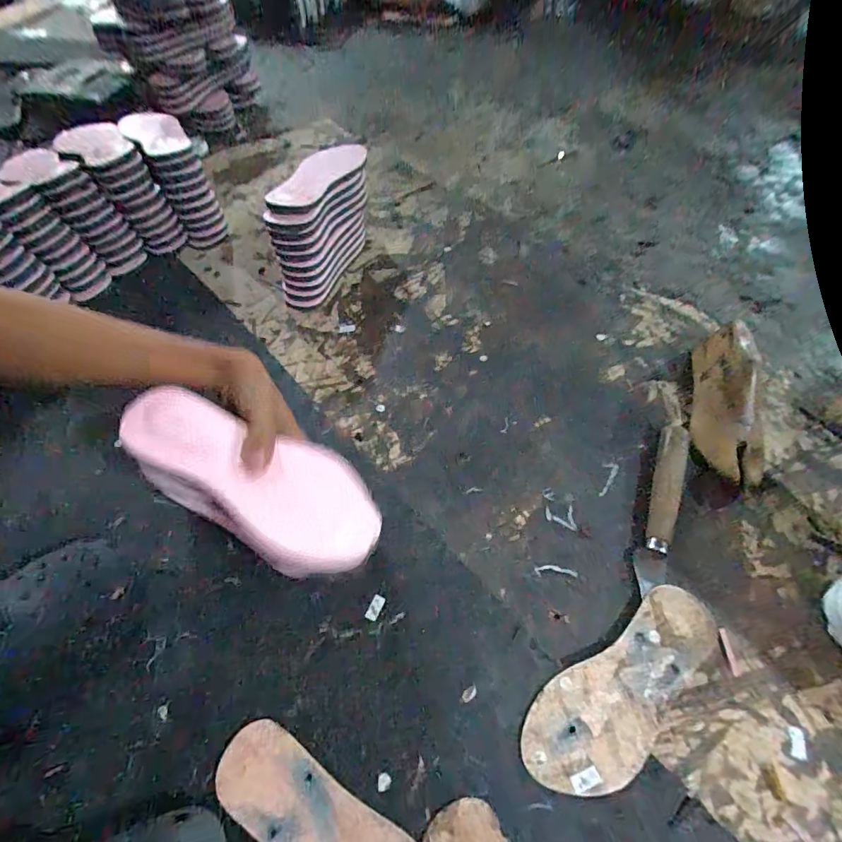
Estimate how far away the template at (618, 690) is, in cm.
41.5
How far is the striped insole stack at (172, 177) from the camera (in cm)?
83.1
